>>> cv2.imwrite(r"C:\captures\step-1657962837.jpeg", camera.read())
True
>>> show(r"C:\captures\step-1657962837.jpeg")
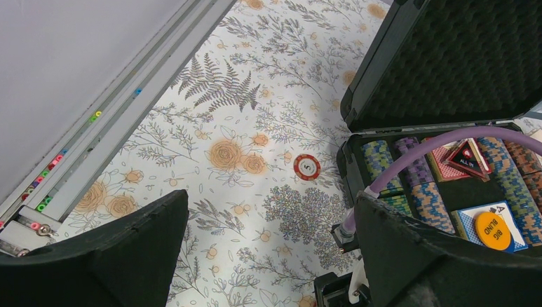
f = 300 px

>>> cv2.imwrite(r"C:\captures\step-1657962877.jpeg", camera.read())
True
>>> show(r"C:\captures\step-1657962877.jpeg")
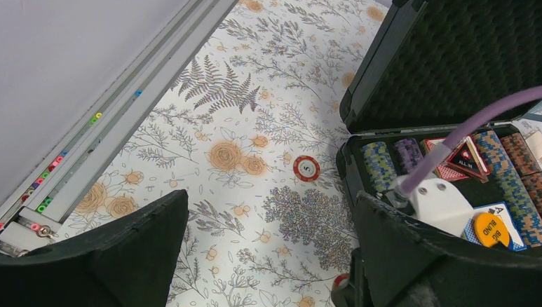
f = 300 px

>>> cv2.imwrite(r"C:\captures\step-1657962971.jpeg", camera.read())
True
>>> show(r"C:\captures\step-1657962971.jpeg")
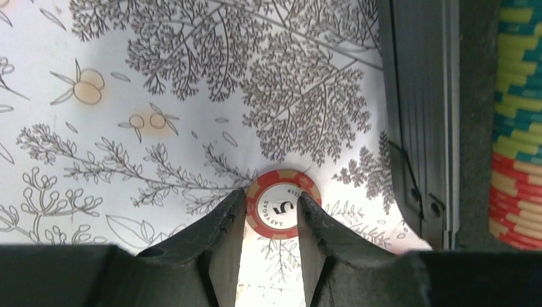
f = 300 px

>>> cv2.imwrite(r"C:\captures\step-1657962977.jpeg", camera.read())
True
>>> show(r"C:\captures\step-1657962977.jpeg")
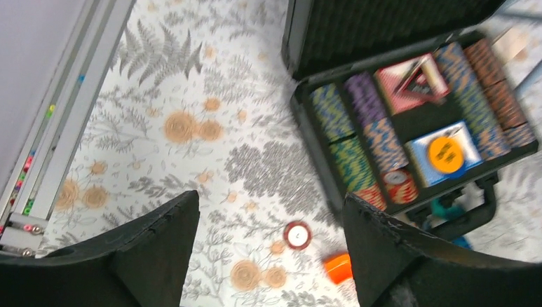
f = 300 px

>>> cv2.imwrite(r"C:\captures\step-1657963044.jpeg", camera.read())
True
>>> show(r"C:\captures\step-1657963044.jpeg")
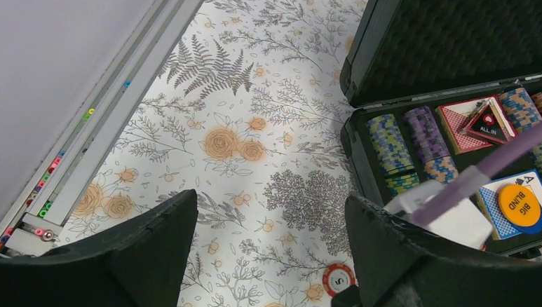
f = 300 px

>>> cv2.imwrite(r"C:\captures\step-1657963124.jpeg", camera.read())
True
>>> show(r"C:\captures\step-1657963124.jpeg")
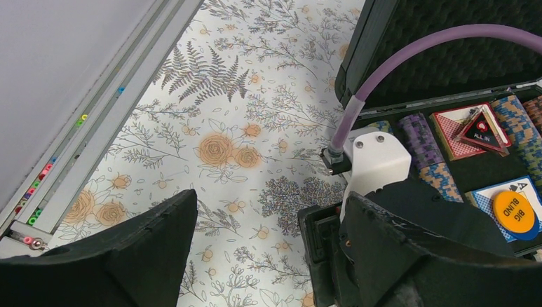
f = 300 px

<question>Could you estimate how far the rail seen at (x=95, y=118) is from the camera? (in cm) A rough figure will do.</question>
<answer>40 cm</answer>
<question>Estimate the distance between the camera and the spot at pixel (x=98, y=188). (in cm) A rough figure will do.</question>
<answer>35 cm</answer>
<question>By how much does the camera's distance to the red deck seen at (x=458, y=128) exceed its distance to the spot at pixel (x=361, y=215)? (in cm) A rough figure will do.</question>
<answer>27 cm</answer>
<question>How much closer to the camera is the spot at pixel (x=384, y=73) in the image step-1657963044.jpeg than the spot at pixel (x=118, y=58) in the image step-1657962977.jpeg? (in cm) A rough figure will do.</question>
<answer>10 cm</answer>
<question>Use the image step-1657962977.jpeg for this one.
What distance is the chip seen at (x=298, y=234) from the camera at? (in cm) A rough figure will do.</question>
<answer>41 cm</answer>
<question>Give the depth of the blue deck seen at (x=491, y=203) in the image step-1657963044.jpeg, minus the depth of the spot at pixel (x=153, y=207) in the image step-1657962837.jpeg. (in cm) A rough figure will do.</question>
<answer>23 cm</answer>
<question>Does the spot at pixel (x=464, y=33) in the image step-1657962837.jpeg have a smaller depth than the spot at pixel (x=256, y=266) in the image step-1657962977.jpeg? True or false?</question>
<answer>true</answer>
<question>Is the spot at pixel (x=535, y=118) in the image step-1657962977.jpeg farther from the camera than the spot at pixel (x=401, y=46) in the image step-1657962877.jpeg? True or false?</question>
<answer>true</answer>
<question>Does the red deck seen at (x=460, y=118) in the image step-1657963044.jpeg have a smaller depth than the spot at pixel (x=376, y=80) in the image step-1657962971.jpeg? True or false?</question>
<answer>false</answer>
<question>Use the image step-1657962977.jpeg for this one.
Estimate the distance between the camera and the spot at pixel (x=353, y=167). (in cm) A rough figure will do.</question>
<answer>38 cm</answer>
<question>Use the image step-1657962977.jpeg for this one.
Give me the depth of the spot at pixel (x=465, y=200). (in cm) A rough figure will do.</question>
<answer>46 cm</answer>
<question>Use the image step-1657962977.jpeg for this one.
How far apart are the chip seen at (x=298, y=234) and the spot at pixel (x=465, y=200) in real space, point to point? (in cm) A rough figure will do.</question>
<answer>27 cm</answer>
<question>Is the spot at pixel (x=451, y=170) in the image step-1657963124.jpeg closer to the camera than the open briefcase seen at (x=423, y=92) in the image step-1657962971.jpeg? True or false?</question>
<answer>false</answer>
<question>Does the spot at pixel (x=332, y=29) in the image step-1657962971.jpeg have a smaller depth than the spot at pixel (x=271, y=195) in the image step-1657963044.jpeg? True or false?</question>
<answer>true</answer>
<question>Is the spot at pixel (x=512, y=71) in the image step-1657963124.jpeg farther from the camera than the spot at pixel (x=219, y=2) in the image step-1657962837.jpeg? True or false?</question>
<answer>false</answer>
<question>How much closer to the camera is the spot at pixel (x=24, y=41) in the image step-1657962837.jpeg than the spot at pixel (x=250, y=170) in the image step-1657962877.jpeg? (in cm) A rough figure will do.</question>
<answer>11 cm</answer>
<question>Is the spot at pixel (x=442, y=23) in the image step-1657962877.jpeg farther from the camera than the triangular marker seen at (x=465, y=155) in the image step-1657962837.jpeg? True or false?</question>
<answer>false</answer>
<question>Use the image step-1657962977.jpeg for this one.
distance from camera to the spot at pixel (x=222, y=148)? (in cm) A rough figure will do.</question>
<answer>42 cm</answer>
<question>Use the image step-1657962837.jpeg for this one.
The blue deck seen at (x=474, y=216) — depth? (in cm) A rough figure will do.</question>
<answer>39 cm</answer>
